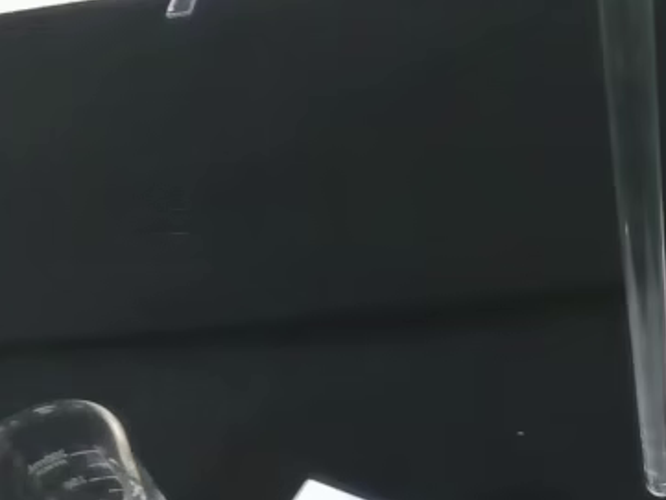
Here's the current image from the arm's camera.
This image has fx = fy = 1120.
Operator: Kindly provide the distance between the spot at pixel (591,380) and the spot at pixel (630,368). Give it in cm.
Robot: About 2 cm.
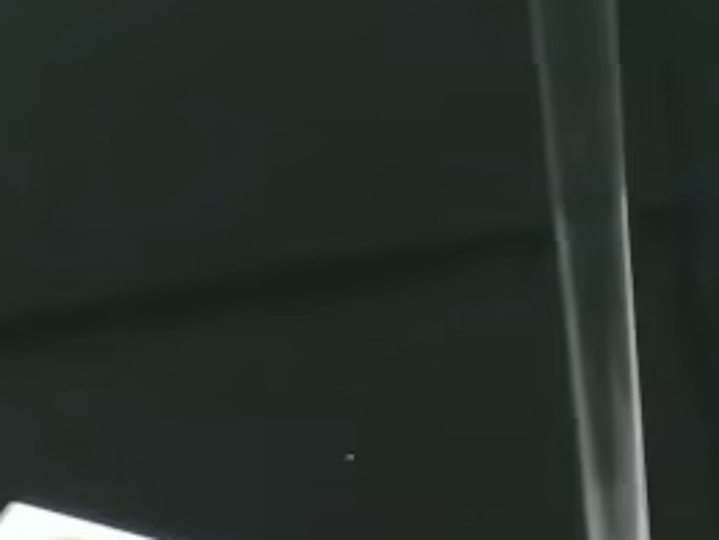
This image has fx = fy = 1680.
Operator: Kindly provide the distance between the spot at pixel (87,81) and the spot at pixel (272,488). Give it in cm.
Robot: About 22 cm.
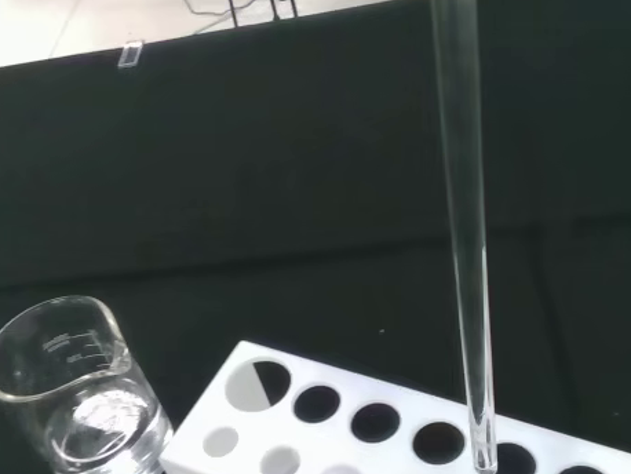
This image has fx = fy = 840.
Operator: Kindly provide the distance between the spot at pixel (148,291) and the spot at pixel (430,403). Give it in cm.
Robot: About 28 cm.
